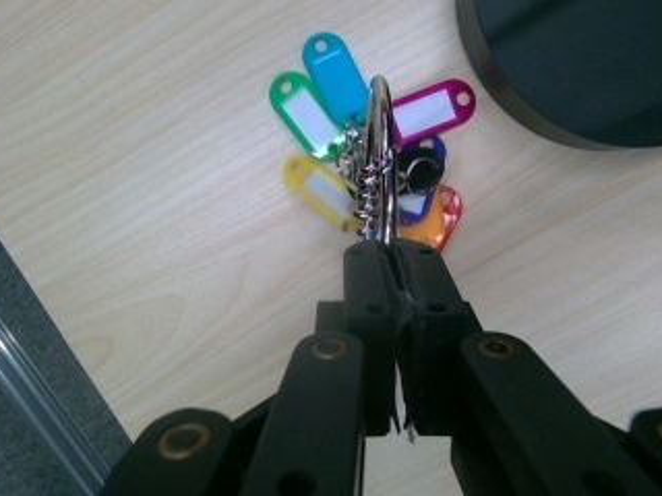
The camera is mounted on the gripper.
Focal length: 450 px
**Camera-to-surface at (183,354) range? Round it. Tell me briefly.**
About 25 cm from the camera.

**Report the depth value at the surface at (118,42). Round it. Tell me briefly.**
It's about 22 cm away.

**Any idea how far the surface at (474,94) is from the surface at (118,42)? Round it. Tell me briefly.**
Roughly 18 cm.

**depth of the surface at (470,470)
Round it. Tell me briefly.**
The depth is 7 cm.

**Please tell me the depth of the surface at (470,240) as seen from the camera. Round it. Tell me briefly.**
Depth: 22 cm.

